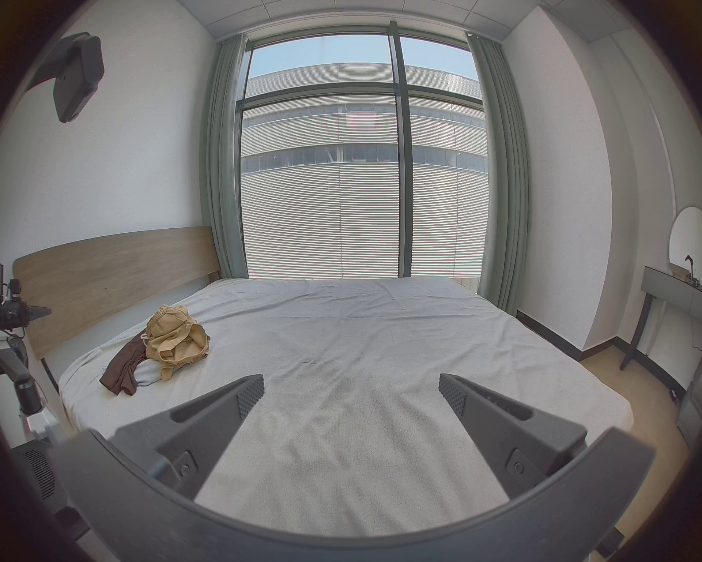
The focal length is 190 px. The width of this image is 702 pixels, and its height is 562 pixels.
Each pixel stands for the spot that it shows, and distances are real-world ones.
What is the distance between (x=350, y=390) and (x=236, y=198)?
1.651 meters

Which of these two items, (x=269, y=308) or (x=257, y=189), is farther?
(x=257, y=189)

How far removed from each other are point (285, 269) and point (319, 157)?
3.292 ft

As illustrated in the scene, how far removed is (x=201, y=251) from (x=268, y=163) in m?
0.934

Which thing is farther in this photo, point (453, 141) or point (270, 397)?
point (453, 141)

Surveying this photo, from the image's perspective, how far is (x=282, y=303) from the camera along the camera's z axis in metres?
0.994

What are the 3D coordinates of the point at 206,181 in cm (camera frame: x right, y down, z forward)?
(-122.8, -84.5, 126.0)

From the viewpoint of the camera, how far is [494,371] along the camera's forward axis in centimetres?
42.5

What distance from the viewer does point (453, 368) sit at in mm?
468

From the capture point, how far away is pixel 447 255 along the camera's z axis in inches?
58.03

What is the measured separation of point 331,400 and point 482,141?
6.815 feet

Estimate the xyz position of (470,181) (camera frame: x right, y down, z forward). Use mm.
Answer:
(1000, -830, 1310)

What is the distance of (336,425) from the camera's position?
33.6 cm

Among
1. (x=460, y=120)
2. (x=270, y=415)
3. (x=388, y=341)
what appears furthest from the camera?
(x=460, y=120)

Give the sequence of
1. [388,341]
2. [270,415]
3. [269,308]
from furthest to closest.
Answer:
[269,308]
[388,341]
[270,415]

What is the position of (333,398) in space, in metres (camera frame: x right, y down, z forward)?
(-0.040, 0.280, 0.406)

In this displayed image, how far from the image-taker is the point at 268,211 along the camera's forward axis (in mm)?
1509

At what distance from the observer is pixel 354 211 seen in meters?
1.512

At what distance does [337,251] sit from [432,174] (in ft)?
3.316

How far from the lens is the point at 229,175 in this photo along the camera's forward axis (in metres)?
1.254

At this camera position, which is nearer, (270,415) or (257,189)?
(270,415)

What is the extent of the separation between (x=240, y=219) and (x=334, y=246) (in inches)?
35.05

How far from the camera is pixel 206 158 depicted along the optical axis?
1190 mm
